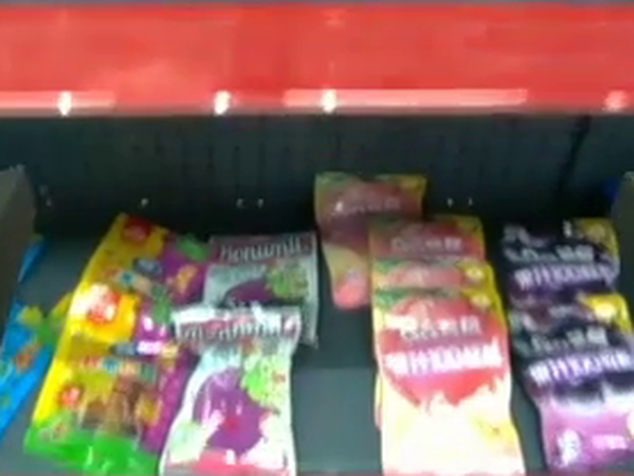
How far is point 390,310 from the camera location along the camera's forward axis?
65.5 cm

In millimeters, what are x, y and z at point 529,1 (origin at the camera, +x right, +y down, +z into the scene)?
(80, -90, 291)

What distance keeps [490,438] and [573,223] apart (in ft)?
0.85

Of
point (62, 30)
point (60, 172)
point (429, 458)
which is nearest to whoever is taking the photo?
point (62, 30)

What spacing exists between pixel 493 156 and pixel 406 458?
1.019 ft

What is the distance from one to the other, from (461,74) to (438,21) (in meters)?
0.02

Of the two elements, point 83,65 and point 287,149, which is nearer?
point 83,65

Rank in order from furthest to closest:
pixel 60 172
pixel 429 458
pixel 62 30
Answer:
pixel 60 172 → pixel 429 458 → pixel 62 30

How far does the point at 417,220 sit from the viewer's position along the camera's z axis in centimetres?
76.6

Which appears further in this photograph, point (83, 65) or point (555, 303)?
point (555, 303)

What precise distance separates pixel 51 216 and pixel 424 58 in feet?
1.84

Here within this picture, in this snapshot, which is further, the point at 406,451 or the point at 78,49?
the point at 406,451

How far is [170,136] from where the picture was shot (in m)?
0.71

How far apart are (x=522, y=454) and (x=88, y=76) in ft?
1.56

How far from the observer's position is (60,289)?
0.70 metres

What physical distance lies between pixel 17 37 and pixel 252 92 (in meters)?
0.09

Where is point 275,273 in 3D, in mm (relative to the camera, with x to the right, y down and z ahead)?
(-41, 34, 715)

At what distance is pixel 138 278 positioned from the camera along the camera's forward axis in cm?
69.7

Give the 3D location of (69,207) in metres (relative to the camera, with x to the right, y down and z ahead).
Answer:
(-0.252, -0.031, 0.752)

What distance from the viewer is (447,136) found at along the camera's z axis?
2.401 ft

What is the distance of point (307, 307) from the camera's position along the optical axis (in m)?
0.68

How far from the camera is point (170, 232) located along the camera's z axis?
0.74m

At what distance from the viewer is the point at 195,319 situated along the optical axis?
651 millimetres
